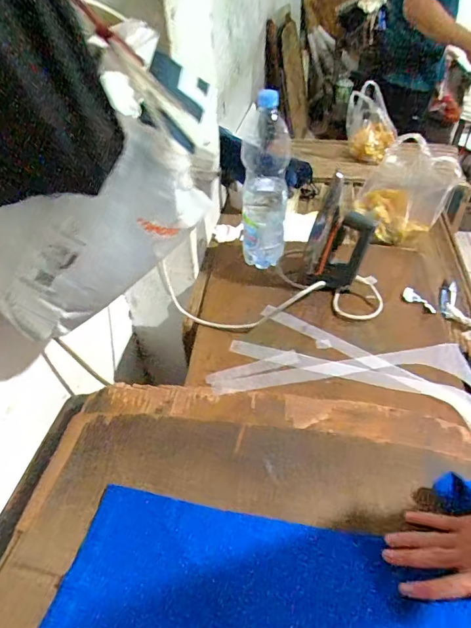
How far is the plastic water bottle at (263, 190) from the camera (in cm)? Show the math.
Edge pixels: (266, 89), (265, 269)
Real size ≈ 34.6 cm
Size in pixels = √((266 - 265)² + (269 - 89)²) = 180 px
Focal length ≈ 430 px
Distance from the camera = focal length × real size / size in pixels = 430 × 34.6 / 180 = 82.7 cm
